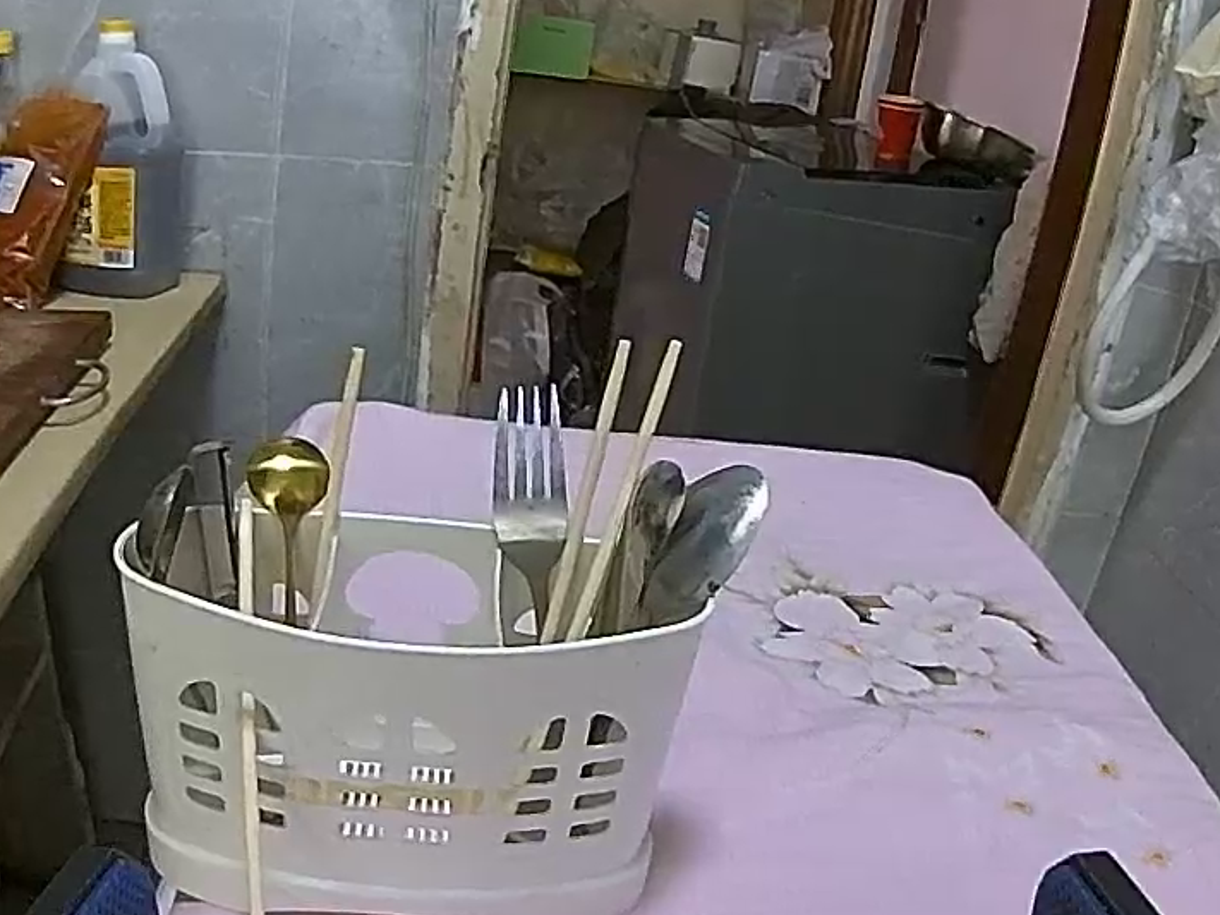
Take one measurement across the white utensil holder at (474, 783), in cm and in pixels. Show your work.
True span ≈ 17.3 cm
Edge pixels: (137, 697), (669, 741)
Span in pixels = √((669 - 137)² + (741 - 697)²) = 534 px
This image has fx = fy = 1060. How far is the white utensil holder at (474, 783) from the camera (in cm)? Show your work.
Depth = focal length · true span / span in pixels = 1060 · 17.3 / 534 = 34.3 cm
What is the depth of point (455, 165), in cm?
96.0
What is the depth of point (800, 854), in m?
0.414
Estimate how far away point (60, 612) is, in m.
1.099
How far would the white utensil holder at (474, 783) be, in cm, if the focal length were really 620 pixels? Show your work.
Depth = focal length · true span / span in pixels = 620 · 17.3 / 534 = 20.1 cm
